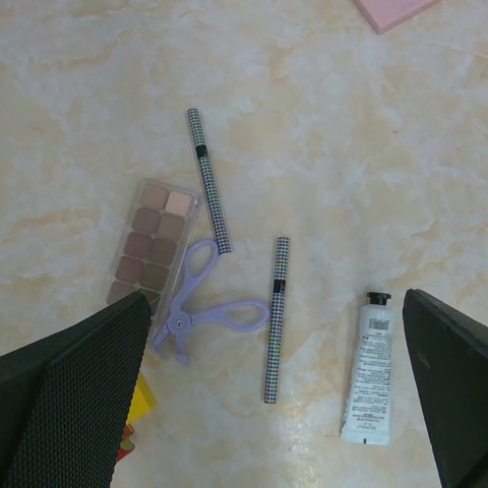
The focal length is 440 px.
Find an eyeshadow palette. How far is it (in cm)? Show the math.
Location: (165, 212)
Edge pixels: (122, 241), (181, 259)
Apparent size = sqrt((181 - 122)^2 + (259 - 241)^2) = 62 px
Actual size: about 5.1 cm
Distance from the camera = focal length * actual size / apparent size = 440 * 5.1 / 62 = 36.2 cm
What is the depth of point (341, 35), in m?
0.40
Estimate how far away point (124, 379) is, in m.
0.12
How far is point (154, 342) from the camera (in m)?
0.34
